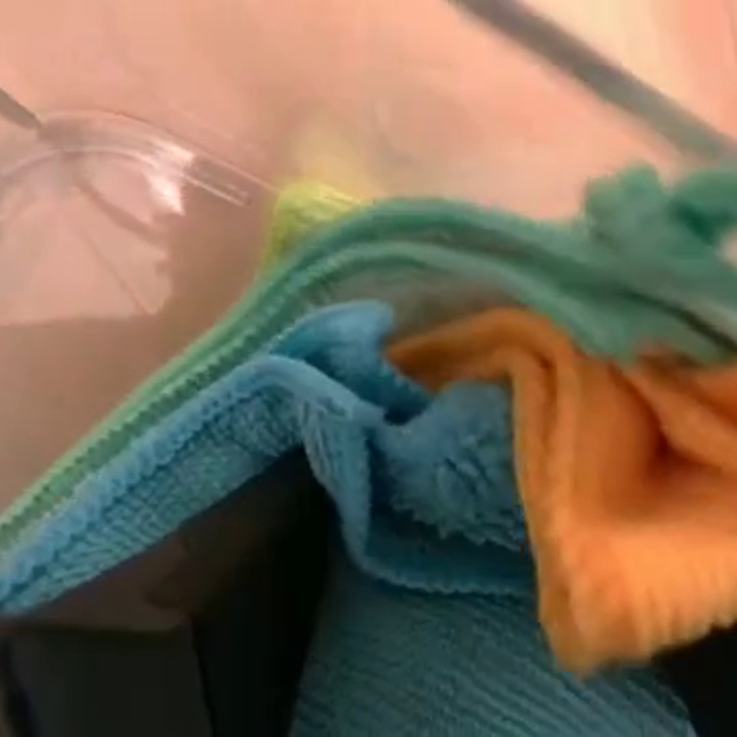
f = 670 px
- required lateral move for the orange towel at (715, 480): right
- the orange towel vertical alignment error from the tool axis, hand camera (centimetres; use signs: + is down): -2
